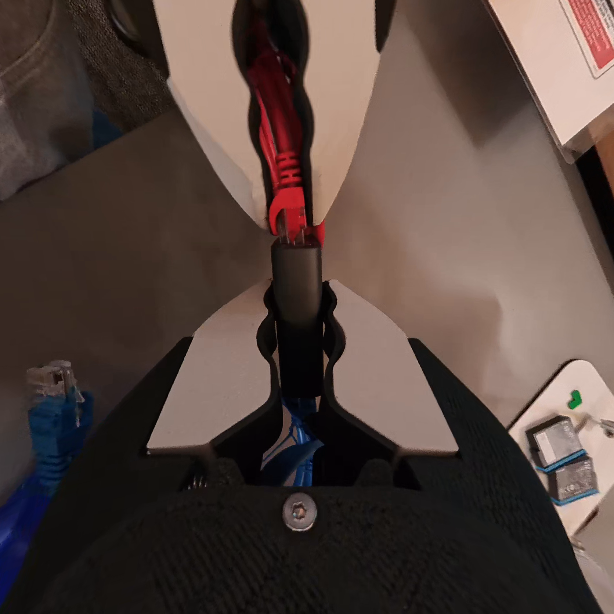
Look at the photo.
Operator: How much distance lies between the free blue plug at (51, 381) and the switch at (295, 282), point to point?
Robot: 15.4cm.
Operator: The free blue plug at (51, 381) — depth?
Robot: 15.8cm.
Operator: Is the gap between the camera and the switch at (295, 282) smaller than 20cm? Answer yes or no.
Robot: Yes.
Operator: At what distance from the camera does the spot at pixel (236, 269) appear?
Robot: 24.0cm.
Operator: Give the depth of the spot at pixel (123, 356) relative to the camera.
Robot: 22.5cm.
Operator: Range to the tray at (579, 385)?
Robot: 33.4cm.
